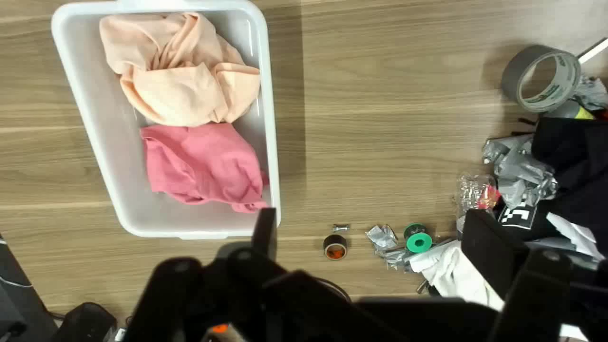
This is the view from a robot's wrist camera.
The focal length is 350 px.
- If I'm looking through this camera, how far away is the spot at 198,83? Reply in plain English.
- 46.5 centimeters or so.
- Please tell me the depth of the spot at 77,81 as seen from the camera. Reply in plain English.
- Somewhere near 46.6 centimeters.
- How far are the spot at 77,81 and the spot at 308,126 from each other? Reply in plain English.
- Best guess: 33.9 centimeters.
- Is it the case that the spot at 344,124 is closer to the camera than the spot at 173,255?
- yes
- What is the distance between the camera and the spot at 308,126? Reply in plain English.
- Roughly 59.6 centimeters from the viewpoint.
